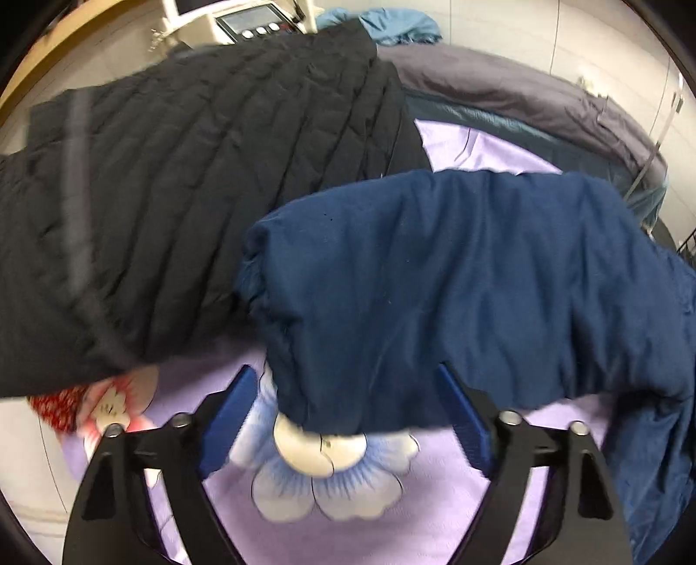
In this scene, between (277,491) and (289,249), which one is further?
(277,491)

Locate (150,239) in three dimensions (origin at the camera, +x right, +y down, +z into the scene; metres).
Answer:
(-0.102, -0.027, 0.109)

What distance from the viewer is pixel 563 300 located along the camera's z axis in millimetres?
132

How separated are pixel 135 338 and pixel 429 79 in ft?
3.223

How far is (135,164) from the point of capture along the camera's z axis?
0.100 m

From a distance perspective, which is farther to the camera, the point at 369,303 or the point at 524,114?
the point at 524,114

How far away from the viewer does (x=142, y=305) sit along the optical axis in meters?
0.112

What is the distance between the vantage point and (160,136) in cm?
10.6

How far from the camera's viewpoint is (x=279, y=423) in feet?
0.576

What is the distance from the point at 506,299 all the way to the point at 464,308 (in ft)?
0.096

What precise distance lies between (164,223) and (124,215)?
2.5 centimetres

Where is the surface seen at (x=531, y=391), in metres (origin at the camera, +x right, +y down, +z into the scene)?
(0.116, 0.062, 0.131)

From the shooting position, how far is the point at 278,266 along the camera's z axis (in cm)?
10.5

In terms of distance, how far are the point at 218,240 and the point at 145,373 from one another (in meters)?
0.177

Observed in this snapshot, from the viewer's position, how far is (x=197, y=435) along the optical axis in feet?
0.201

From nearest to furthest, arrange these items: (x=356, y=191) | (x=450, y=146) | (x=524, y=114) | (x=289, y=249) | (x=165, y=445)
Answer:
(x=165, y=445), (x=289, y=249), (x=356, y=191), (x=450, y=146), (x=524, y=114)

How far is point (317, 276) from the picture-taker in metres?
0.111
